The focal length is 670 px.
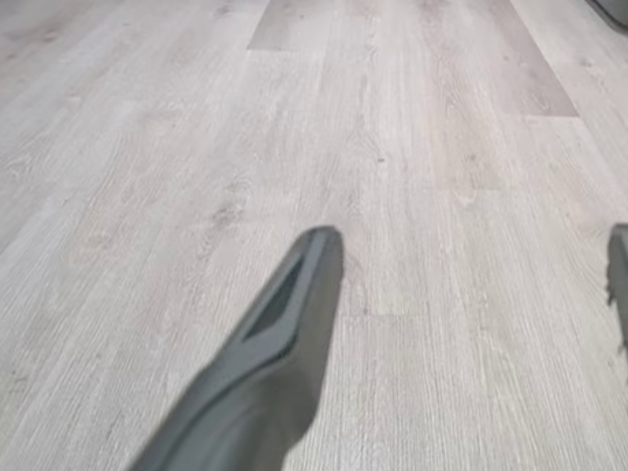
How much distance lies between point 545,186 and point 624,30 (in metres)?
0.94

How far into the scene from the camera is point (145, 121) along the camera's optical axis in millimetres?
1312

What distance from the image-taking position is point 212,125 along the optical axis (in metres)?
1.30

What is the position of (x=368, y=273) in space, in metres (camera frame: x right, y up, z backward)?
(0.073, -0.050, -0.925)

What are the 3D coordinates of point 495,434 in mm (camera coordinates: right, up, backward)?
(186, -208, -695)

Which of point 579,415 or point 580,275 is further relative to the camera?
point 580,275

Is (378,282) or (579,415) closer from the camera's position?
(579,415)

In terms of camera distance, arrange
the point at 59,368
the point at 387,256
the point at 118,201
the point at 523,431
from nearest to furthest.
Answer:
the point at 523,431 → the point at 59,368 → the point at 387,256 → the point at 118,201

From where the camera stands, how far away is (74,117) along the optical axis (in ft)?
4.39

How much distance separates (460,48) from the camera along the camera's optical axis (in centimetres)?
160.9

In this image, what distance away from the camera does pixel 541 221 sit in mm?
995

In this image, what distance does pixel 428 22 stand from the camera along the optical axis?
1.76m

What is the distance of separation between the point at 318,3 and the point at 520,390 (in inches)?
56.11

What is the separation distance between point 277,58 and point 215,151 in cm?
43.3

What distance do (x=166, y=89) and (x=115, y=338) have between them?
695 mm

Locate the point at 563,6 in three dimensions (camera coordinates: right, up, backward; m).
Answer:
(0.739, 0.701, -1.881)

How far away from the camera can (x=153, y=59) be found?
1.55 m

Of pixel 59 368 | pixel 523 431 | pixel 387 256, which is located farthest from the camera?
pixel 387 256

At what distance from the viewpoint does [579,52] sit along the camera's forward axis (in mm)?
1571

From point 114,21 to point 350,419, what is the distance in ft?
4.48

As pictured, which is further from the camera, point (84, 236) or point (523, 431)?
point (84, 236)

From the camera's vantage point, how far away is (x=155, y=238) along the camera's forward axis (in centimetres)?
101.5

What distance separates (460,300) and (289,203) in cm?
33.2
